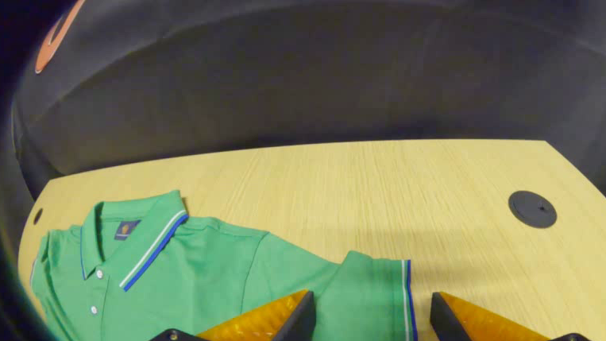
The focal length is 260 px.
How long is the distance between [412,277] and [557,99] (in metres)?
0.346

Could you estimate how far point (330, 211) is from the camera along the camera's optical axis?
0.203 metres

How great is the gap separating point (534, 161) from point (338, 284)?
0.906ft

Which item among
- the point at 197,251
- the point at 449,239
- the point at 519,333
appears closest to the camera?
the point at 519,333

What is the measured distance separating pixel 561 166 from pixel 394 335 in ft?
0.992

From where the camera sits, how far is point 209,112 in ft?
0.984

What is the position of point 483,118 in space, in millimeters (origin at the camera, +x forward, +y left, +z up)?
(260, -223, 83)

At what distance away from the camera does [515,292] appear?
102 mm

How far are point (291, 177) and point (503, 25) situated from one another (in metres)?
0.309

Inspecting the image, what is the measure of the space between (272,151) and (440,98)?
21.0cm

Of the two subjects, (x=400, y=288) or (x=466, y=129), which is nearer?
(x=400, y=288)

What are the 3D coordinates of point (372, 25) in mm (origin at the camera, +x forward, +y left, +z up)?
(215, -58, 170)

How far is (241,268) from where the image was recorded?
0.169 meters

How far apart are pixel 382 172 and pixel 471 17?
0.224m

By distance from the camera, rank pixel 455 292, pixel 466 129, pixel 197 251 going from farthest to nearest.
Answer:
pixel 466 129, pixel 197 251, pixel 455 292

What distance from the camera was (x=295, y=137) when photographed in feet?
1.039

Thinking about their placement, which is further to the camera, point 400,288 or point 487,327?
point 400,288

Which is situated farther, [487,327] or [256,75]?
[256,75]

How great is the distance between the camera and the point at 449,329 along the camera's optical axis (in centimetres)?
8.4

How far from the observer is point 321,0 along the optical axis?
204mm

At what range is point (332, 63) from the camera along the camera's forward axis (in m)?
0.250

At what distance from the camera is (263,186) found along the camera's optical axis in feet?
0.809

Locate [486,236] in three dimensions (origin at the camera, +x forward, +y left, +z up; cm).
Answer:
(14.7, -13.4, -5.5)
